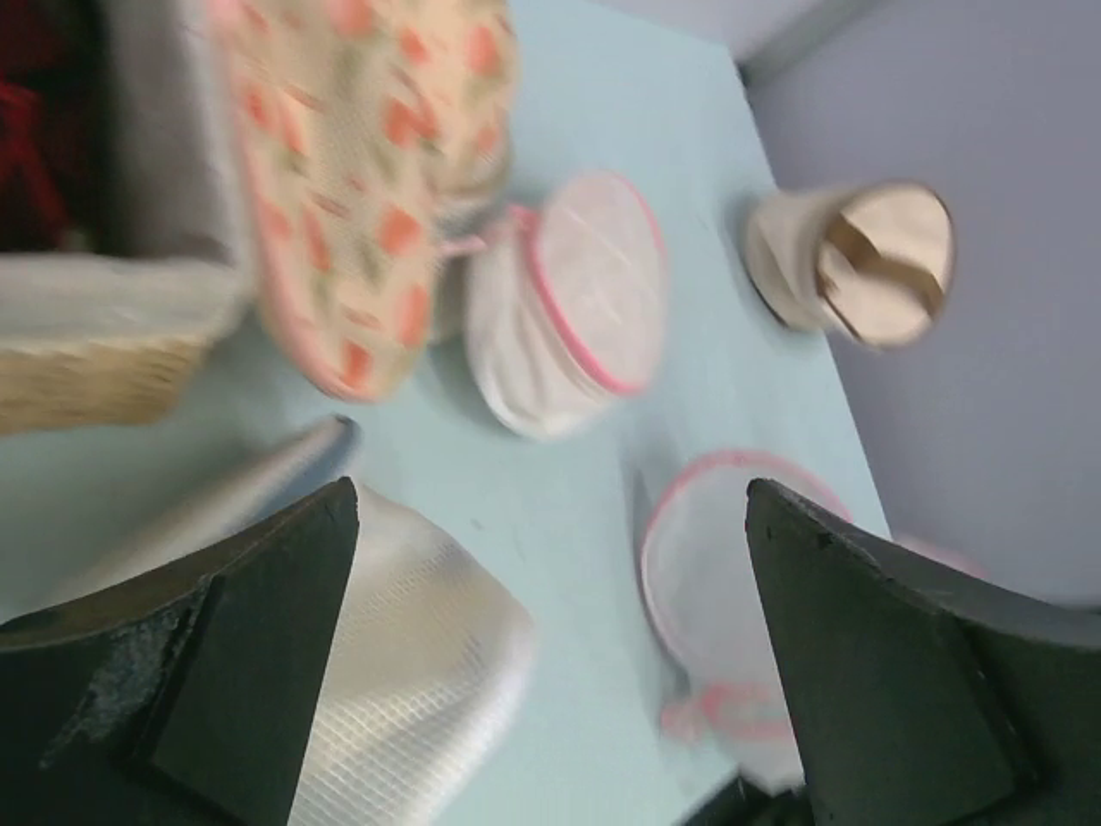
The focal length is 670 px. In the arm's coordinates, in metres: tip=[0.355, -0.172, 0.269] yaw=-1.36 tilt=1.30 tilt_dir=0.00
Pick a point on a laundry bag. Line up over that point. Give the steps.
Laundry bag: at (568, 288)
Spot straight below the gripper: (253, 591)
Error right in the image: about 0.140 m
Error up in the image: about 0.184 m
Image right, in the arm's axes = (cos(yaw), sin(yaw)) = (cos(-1.36), sin(-1.36)) = (0.209, -0.978)
Image up, in the arm's axes = (-sin(yaw), cos(yaw)) = (0.978, 0.209)
Move = error right * image right + error up * image up = 0.140 * (0.209, -0.978) + 0.184 * (0.978, 0.209) = (0.209, -0.098) m
Goal = tip + move = (0.355, -0.172) + (0.209, -0.098) = (0.564, -0.270) m
Distance to move = sqrt(0.209^2 + (-0.098)^2) = 0.231 m
Lined up before moving (within 0.02 m)? 0.231 >= 0.02, so no
